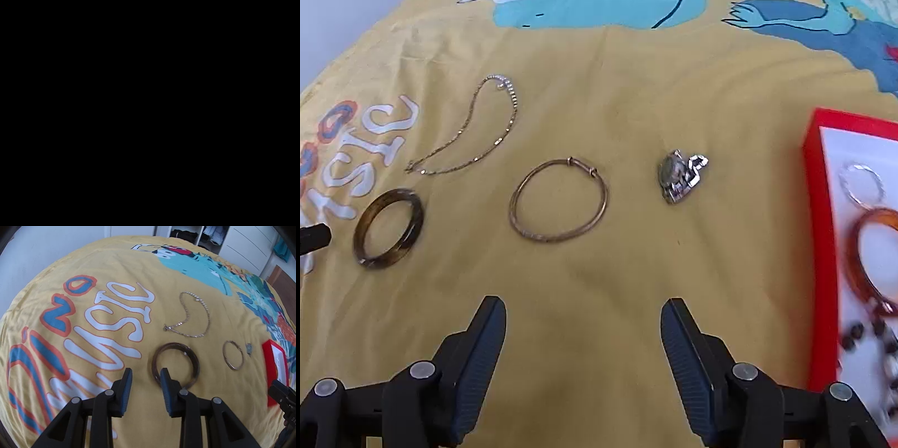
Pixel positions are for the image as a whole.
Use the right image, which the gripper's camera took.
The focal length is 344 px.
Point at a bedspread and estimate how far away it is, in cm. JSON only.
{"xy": [631, 88], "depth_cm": 27.9}
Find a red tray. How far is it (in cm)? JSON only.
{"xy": [815, 193], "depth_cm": 18.0}
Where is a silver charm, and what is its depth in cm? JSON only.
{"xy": [679, 176], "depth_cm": 22.3}
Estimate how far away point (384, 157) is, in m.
0.311
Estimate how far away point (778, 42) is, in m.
0.277
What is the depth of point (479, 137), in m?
0.293
